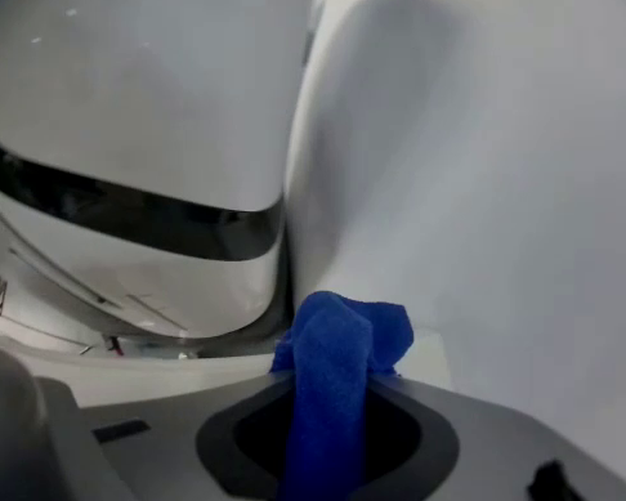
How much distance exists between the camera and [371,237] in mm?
236

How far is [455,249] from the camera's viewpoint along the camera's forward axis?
0.13 m

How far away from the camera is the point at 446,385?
4.48 inches

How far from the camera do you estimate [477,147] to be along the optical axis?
0.10m

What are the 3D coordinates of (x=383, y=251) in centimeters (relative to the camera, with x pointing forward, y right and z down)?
(21.5, 8.1, 0.1)

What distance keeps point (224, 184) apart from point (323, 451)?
22.9cm

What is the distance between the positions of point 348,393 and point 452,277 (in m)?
0.12

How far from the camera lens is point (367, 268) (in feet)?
0.79

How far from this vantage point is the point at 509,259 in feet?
0.28

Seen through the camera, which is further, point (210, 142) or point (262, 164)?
point (262, 164)

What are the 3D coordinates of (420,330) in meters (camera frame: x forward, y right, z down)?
(0.147, 0.095, 0.069)

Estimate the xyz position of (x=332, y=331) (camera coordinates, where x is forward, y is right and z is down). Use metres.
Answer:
(0.088, 0.009, 0.039)

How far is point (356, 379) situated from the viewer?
7.7cm

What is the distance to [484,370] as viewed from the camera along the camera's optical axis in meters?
0.09

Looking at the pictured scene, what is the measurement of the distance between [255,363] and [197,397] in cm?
4.7

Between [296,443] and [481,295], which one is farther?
[481,295]

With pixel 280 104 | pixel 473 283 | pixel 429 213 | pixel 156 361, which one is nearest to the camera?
pixel 156 361

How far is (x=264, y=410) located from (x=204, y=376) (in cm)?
5.3

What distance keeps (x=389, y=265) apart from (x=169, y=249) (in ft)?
0.82

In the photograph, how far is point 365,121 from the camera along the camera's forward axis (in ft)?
0.78

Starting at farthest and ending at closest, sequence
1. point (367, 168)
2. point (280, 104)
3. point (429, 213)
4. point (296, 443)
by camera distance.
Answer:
point (367, 168) > point (280, 104) > point (429, 213) > point (296, 443)

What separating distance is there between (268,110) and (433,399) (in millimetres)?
254
